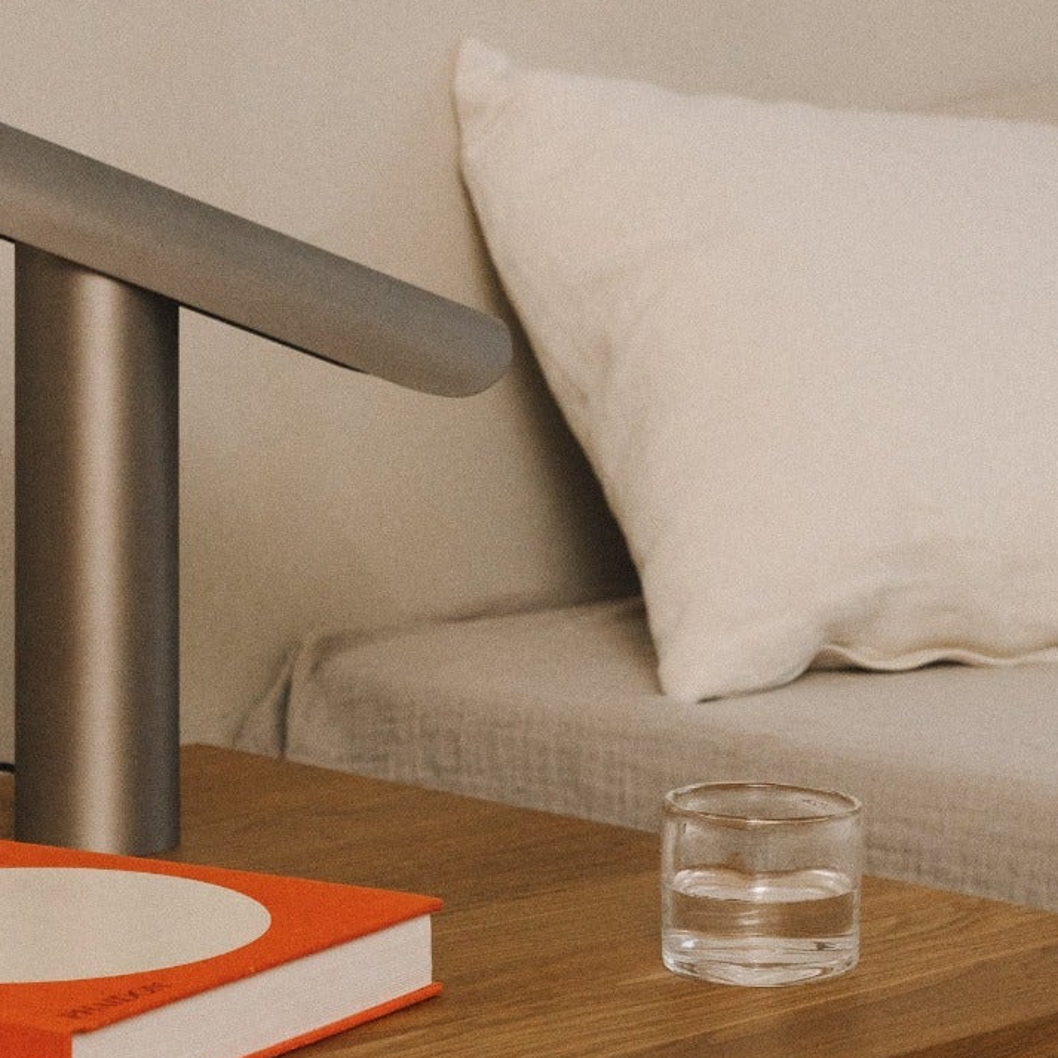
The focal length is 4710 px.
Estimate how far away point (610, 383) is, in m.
2.537
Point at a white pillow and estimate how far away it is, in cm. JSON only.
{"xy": [880, 386], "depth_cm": 246.7}
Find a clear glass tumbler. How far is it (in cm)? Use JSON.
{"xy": [760, 883], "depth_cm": 189.8}
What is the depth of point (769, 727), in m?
2.333
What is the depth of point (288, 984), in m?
1.768
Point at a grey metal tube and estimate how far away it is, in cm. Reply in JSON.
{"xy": [94, 560], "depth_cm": 200.8}
